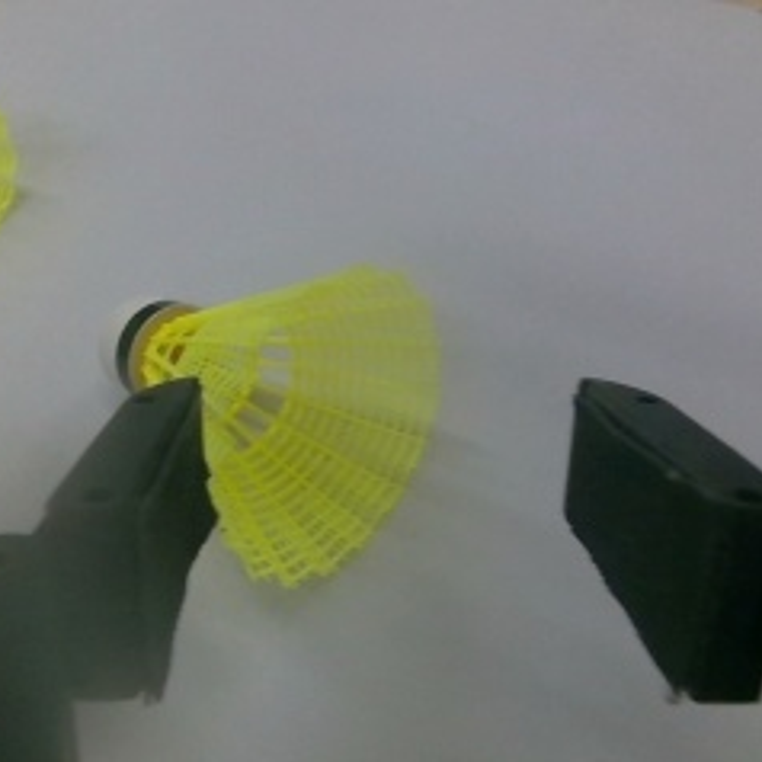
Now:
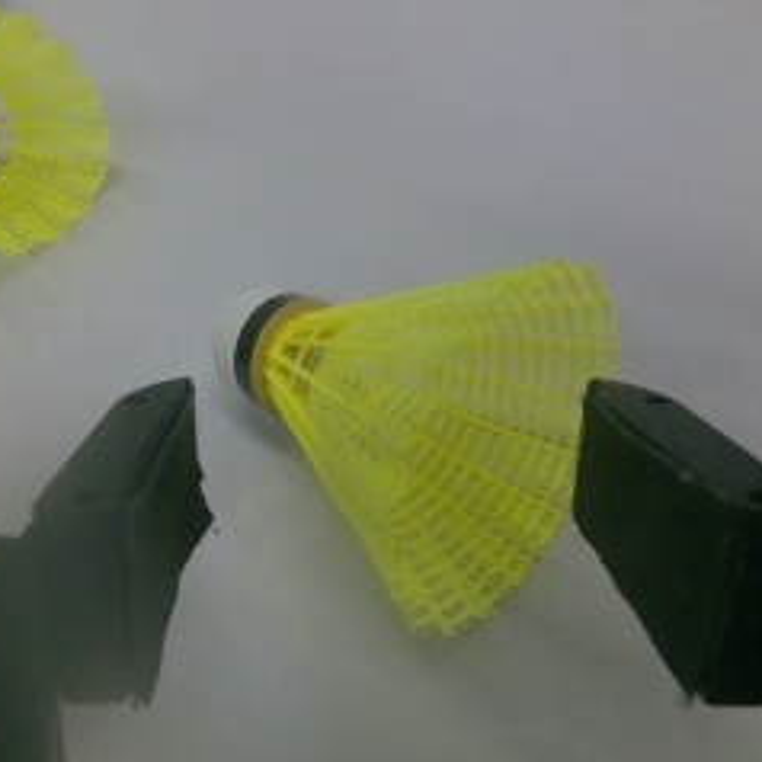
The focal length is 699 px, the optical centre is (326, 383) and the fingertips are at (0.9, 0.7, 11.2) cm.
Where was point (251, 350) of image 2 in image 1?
[129, 350]
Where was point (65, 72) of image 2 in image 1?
out of view
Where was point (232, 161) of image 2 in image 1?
[130, 184]
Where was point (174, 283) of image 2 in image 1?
[72, 293]
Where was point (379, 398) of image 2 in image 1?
[233, 386]
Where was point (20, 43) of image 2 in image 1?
out of view
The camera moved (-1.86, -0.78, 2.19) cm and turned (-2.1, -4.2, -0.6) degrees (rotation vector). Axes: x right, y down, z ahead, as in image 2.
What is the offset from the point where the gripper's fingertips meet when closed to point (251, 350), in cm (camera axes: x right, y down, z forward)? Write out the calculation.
In image 1: (129, 350)
Lens distortion: small
Without the rotation = (129, 350) rotated by (2.1, 4.2, 0.6) degrees = (183, 323)
Parallax in x = 183 - 251 = -68 px
Pixels from centre = 183 - 326 = -143 px
Depth = (focal length · move right - pixels from centre · move ahead) / parallax = (699 · (-1.86) - (-143) · 2.19) / (-68) = (-1300.14 - (-313.17)) / (-68) = -986.97 / (-68) = 14.5 cm
Right of the camera = (x - centre x) · depth / focal length = (251 - 326) · 14.5 / 699 = -1.6 cm
Down from the camera = (y - centre y) · depth / focal length = (350 - 383) · 14.5 / 699 = -0.7 cm
From the fingertips = (right, down, depth) - fingertips = (-1.6, -0.7, 14.5) - (0.9, 0.7, 11.2) = (-2.5, -1.4, 3.3) cm
Would closing now pinch that exact spot? no
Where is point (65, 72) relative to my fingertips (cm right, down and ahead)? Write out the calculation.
In image 1: out of view, so can't triangulate
Estimated depth ≈ 20.2 cm
Right of the camera = (x - centre x) · depth / focal length = (65 - 326) · 20.2 / 699 = -7.5 cm
Down from the camera = (y - centre y) · depth / focal length = (72 - 383) · 20.2 / 699 = -9.0 cm
From the fingertips = (right, down, depth) - fingertips = (-7.5, -9.0, 20.2) - (0.9, 0.7, 11.2) = (-8.4, -9.7, 9.0) cm
Would closing now pinch that exact spot? no
